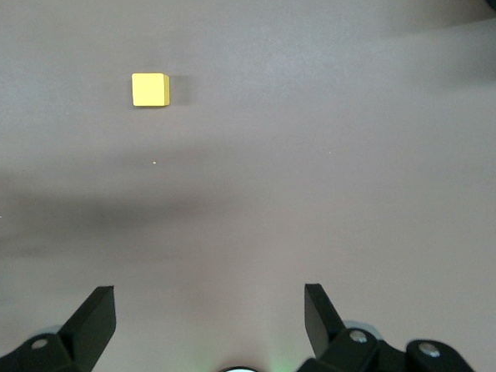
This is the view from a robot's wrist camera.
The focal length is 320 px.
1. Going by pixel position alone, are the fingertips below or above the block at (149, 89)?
below
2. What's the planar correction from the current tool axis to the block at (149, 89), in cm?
left by 11.1 cm; up by 14.8 cm
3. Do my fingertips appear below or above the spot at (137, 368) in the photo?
above
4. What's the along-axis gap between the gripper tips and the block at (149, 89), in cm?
34.9 cm
